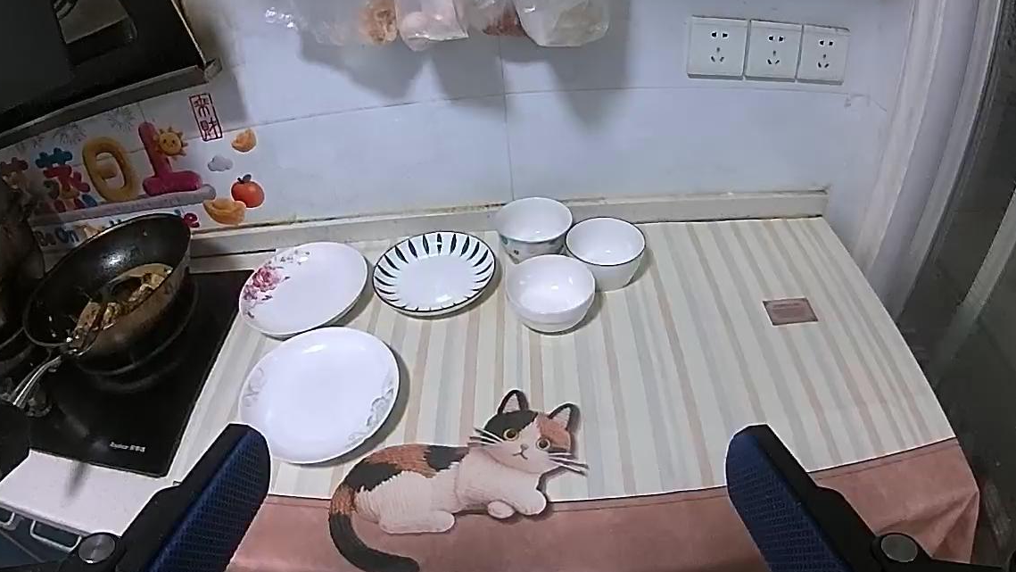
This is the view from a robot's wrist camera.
What is the position of the small brown label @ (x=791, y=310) expressed in the camera frame? Axes: x forward, y right, z up. Answer in inches. Answer: (27.5, 16.2, -2.2)
